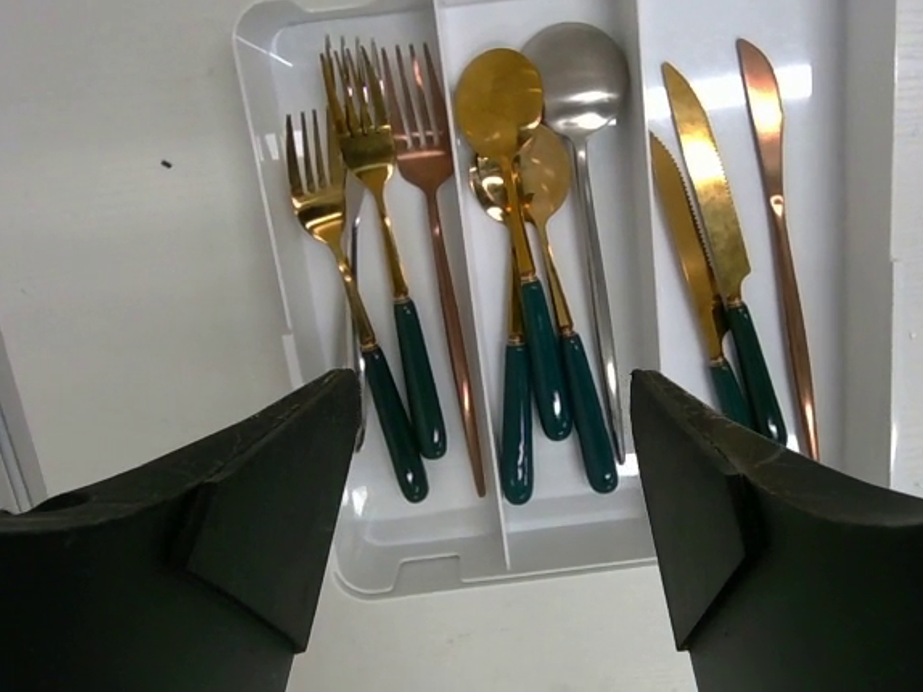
How far ahead of the fingertips, along the approach axis, is the gold utensil @ (758,73) (cm)? Answer: 18.1 centimetres
Lateral shift needed to align the end effector with the gold utensil @ (758,73) (cm)? Answer: right: 11.7 centimetres
left or right for the tray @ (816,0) Answer: right
Tell me whether the gold fork @ (319,185) is left or right of the end effector. Answer: left
What distance is the brown fork @ (422,132) from the robot's fingertips (cm)? Answer: 16.4 centimetres
